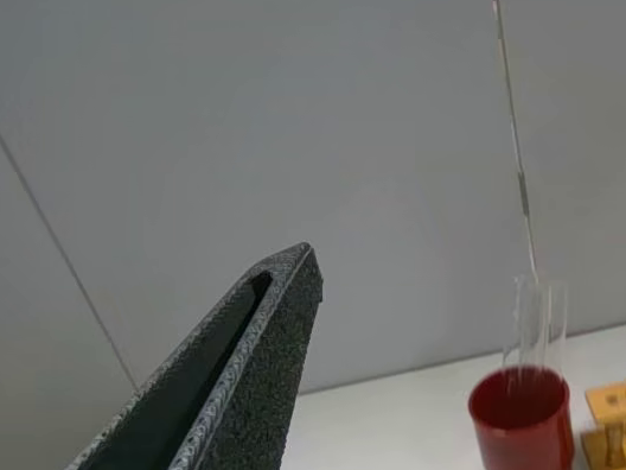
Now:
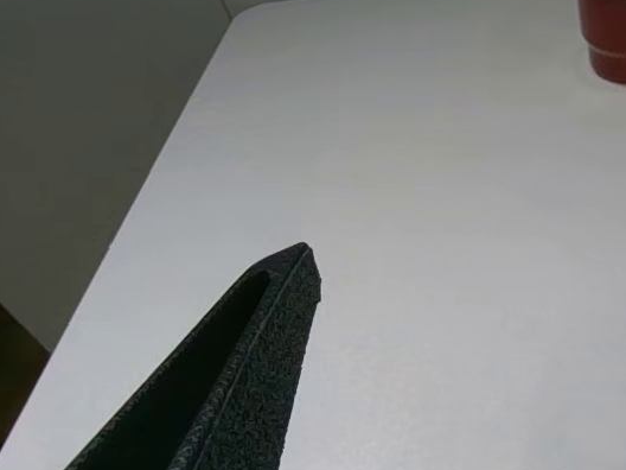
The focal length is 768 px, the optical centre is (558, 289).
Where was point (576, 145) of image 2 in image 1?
out of view
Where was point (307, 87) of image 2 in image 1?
out of view
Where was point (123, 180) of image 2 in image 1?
out of view
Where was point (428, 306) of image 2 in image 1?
out of view
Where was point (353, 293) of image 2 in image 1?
out of view
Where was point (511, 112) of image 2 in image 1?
out of view
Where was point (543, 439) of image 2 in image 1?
out of view
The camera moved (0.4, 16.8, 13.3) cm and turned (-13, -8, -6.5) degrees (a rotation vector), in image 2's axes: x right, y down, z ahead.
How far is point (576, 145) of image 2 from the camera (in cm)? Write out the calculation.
Match in image 1: out of view, so can't triangulate
Depth by eye ≈ 47.0 cm
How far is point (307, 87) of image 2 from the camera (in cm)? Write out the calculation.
Match in image 1: out of view, so can't triangulate
Depth by eye ≈ 56.1 cm
